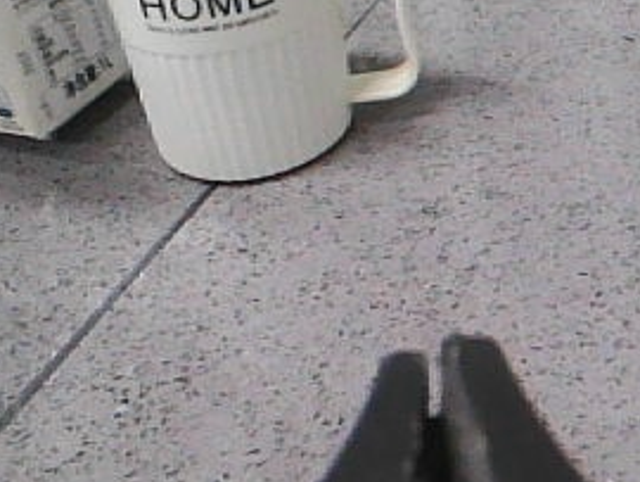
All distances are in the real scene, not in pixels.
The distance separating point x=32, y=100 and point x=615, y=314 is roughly 22.9 centimetres.
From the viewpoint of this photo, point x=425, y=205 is 39.8 centimetres away.
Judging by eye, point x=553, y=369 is 32.6 centimetres from the camera.
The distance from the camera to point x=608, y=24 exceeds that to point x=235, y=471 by 15.9 centimetres.
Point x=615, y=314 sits 33.9 centimetres from the camera.
